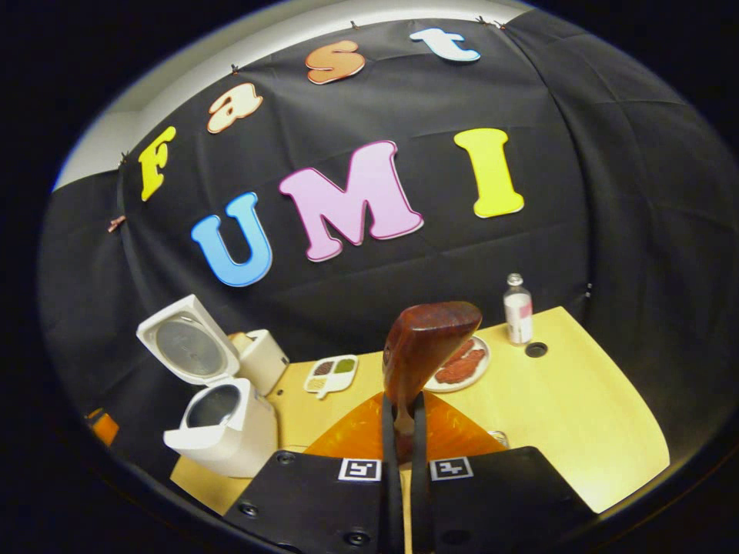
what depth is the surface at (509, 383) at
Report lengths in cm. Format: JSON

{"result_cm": 40.2}

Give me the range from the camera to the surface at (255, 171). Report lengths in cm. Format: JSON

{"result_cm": 67.5}

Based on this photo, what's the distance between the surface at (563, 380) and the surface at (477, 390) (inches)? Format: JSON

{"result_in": 7.3}

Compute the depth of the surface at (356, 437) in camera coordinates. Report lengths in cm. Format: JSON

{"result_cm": 8.0}

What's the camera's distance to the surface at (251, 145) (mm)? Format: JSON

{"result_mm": 643}

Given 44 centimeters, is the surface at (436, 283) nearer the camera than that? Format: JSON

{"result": false}

